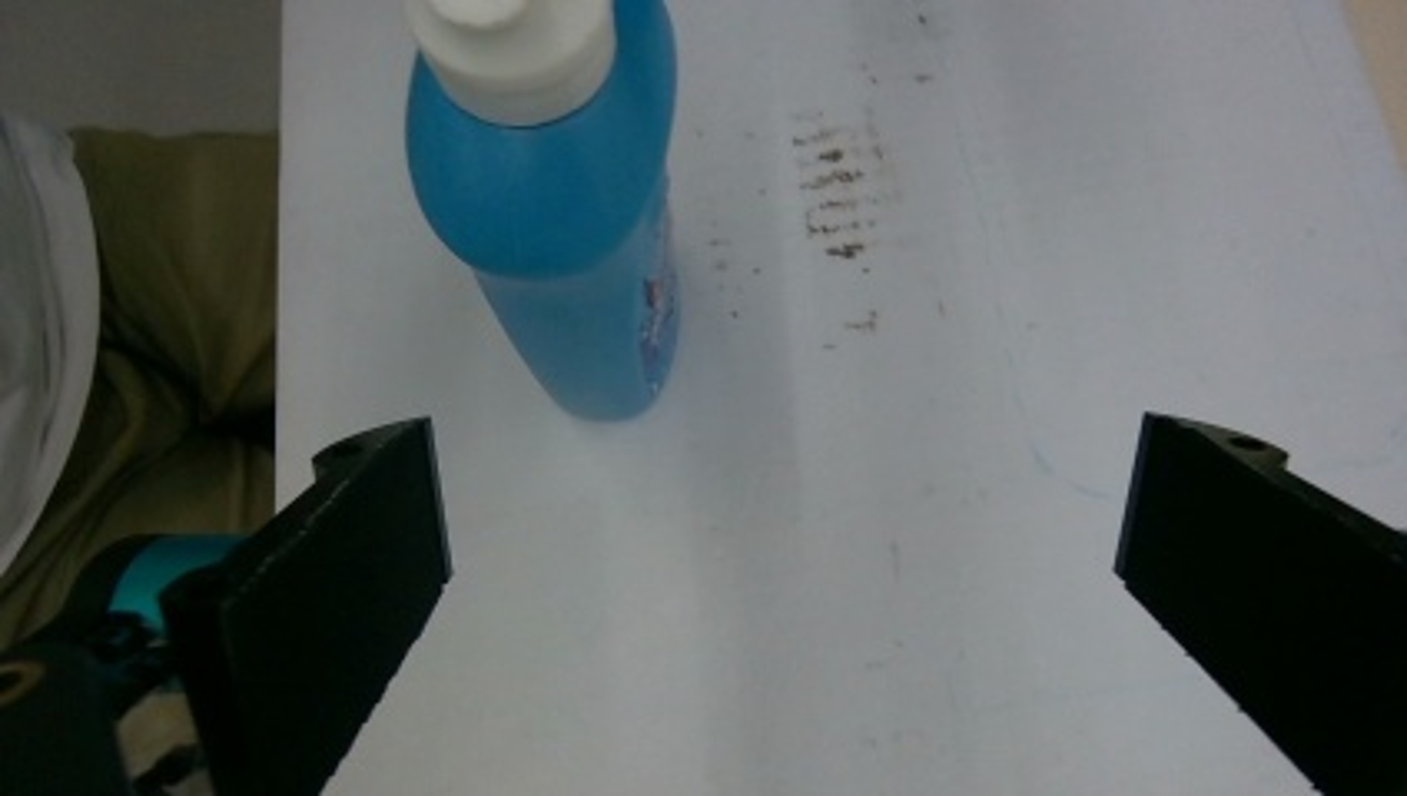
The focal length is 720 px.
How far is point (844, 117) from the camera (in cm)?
32.4
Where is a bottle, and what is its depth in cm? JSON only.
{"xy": [539, 111], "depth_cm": 12.0}
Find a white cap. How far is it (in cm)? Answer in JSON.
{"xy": [519, 54], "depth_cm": 10.8}
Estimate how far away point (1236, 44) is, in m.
0.341
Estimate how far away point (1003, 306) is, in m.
0.306
